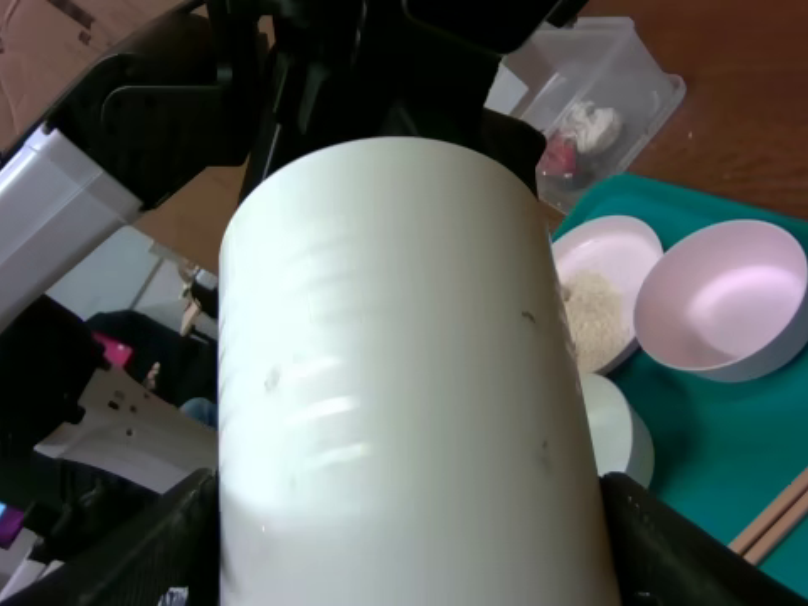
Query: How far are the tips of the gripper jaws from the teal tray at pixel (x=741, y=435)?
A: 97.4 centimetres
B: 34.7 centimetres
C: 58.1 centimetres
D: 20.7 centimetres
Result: B
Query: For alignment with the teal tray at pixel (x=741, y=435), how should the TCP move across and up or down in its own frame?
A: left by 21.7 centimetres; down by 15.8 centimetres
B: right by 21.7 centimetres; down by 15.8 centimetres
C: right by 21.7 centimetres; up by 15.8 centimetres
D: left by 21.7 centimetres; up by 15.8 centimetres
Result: B
